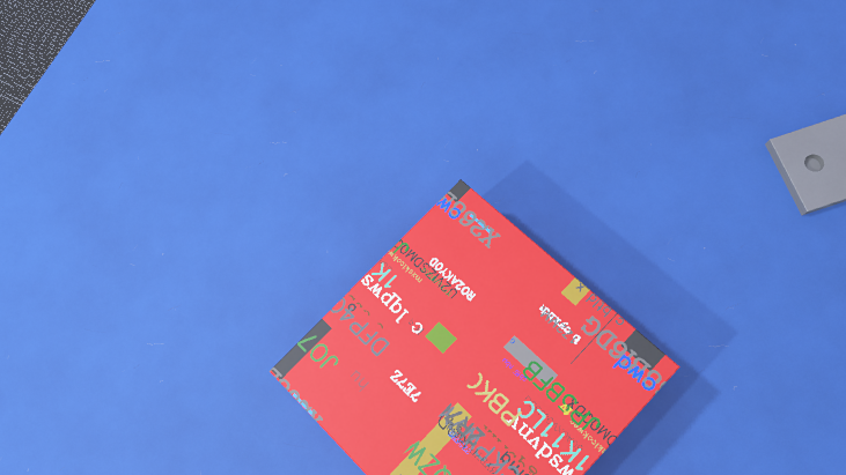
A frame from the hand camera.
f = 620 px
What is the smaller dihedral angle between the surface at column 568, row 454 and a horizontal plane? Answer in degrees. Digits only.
0
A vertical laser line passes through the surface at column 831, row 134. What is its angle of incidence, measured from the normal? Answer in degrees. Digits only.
0
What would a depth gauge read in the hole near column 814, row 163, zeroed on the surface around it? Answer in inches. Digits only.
0.2
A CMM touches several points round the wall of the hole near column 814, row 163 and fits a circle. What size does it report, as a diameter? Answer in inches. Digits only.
0.5
